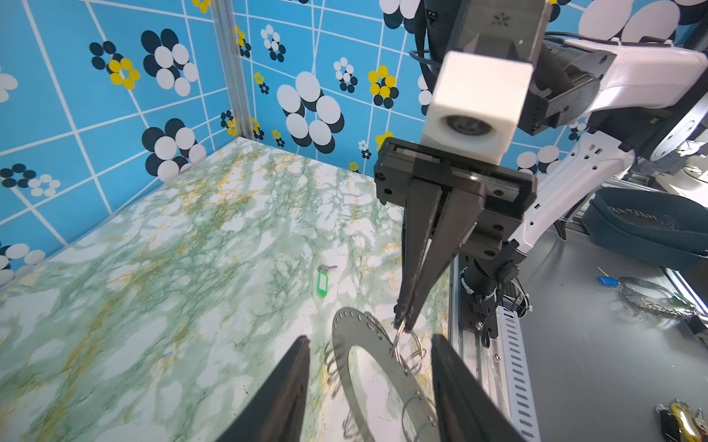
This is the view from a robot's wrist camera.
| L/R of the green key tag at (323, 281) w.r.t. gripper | Left |
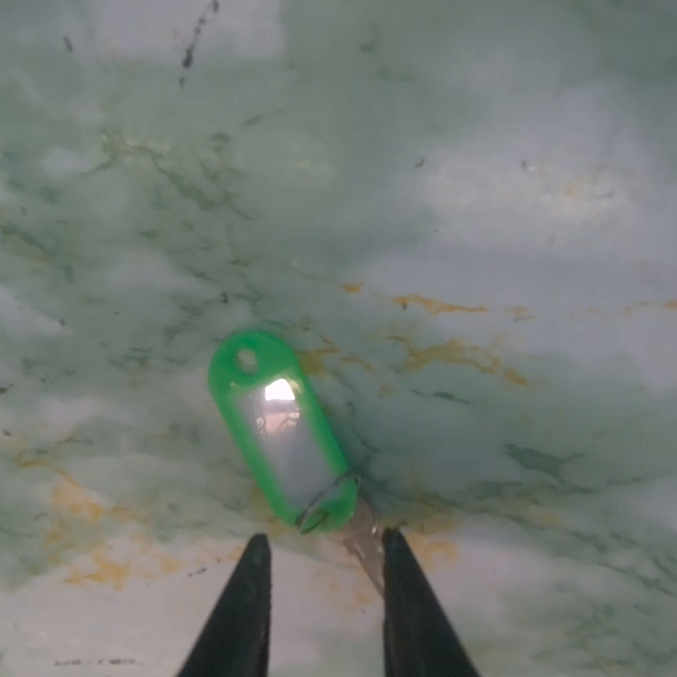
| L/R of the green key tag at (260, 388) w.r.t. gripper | Left |
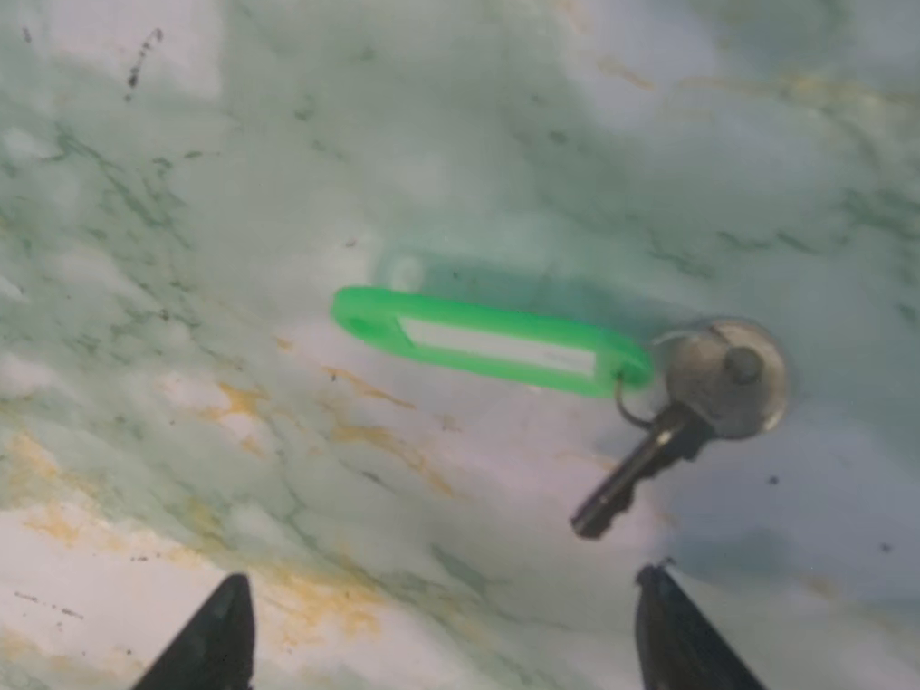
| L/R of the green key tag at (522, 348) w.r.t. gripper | Right |
